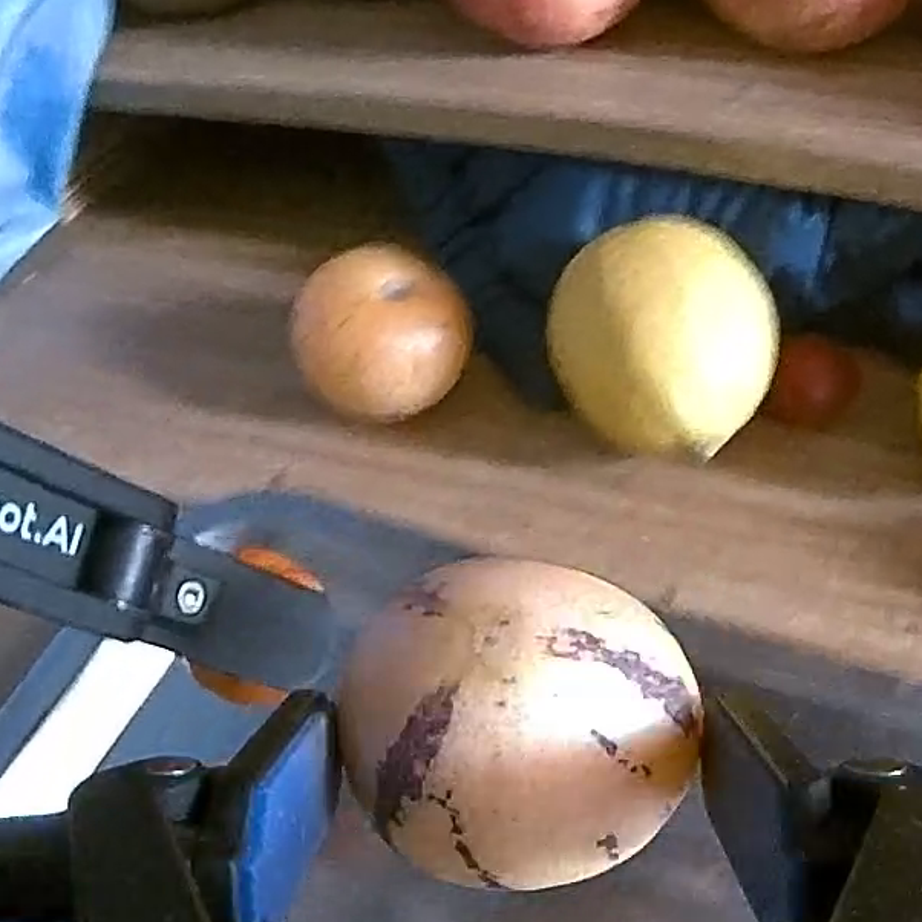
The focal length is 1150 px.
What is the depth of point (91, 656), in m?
0.249
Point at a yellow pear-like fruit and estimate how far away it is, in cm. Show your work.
Pixel: (665, 331)
Edges: (579, 252), (747, 420)
Size in the image = √((747 - 579)² + (420 - 252)²) = 238 px
True size ≈ 5.7 cm
Depth = focal length × true size / size in the image = 1150 × 5.7 / 238 = 27.5 cm
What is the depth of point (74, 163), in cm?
39.5
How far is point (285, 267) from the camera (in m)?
0.370
